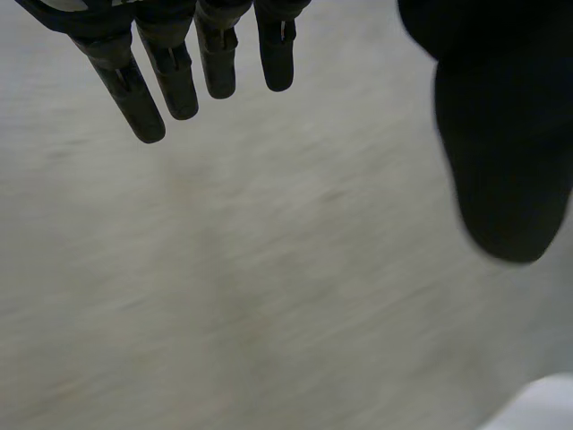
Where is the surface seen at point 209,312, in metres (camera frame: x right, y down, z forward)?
(-0.133, 0.162, 0.603)

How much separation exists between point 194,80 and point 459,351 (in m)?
0.81

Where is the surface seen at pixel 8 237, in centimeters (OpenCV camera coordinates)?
(-42.5, 3.0, 53.1)

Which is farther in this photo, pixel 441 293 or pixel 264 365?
pixel 441 293

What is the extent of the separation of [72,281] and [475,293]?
0.84 m

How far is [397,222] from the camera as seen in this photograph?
0.81 meters

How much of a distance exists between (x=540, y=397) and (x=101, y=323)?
2.872ft

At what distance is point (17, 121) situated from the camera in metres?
0.59

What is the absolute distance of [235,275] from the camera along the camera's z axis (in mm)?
639

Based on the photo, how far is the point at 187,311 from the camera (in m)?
0.59

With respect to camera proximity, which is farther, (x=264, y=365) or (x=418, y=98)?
(x=418, y=98)

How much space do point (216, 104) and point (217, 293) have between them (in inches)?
15.40

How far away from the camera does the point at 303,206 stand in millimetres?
737

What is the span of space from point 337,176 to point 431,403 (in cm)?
50.5

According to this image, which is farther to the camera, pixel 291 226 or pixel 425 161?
pixel 425 161

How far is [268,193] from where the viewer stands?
71.6 centimetres

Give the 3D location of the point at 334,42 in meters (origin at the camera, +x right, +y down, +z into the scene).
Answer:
(0.125, -0.468, 0.931)

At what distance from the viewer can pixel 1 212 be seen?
0.54m

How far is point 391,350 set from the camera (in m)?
0.70

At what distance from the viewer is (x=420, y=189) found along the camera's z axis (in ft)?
2.86

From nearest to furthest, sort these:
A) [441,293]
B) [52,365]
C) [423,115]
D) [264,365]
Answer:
1. [52,365]
2. [264,365]
3. [441,293]
4. [423,115]

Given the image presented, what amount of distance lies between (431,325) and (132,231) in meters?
0.63

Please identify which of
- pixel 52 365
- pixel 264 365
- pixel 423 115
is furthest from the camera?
pixel 423 115
